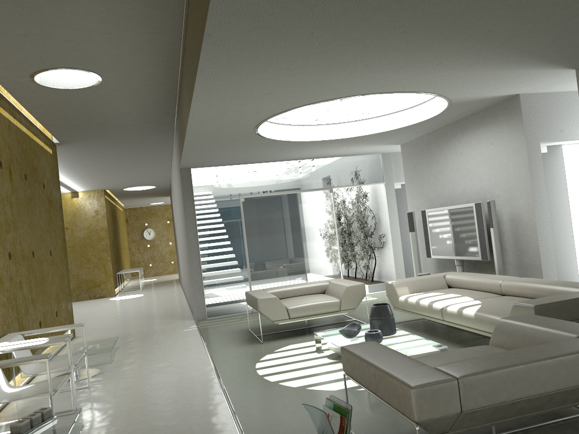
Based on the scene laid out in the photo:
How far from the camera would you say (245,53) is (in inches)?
145

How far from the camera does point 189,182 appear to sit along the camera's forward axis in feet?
29.3

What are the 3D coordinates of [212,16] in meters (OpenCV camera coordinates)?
(-0.46, -1.20, 3.00)

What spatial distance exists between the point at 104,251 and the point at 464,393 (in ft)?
47.2

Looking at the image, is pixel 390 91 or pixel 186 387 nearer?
pixel 186 387

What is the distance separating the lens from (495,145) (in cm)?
654

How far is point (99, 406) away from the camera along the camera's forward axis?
451cm

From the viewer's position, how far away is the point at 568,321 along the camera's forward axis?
3.27 m

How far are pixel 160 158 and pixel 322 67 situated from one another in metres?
7.59

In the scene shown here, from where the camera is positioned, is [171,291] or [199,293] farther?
[171,291]

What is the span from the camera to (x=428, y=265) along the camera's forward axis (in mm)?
8522

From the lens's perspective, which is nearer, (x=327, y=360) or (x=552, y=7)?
(x=552, y=7)

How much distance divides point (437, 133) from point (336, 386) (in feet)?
16.0

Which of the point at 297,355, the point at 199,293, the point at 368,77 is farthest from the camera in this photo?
the point at 199,293

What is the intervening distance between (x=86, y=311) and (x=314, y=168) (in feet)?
22.3

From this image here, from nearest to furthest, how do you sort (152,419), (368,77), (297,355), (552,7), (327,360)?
1. (552,7)
2. (152,419)
3. (368,77)
4. (327,360)
5. (297,355)

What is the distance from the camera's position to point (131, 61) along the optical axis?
17.0 feet

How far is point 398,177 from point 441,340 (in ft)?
16.4

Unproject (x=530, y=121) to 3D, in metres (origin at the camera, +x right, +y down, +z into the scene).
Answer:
(2.90, -1.15, 6.03)

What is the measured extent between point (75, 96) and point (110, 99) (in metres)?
0.44

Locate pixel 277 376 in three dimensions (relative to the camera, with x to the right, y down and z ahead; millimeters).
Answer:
(-111, 1530, 4804)

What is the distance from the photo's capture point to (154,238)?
2332cm

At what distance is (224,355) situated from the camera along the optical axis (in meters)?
5.91
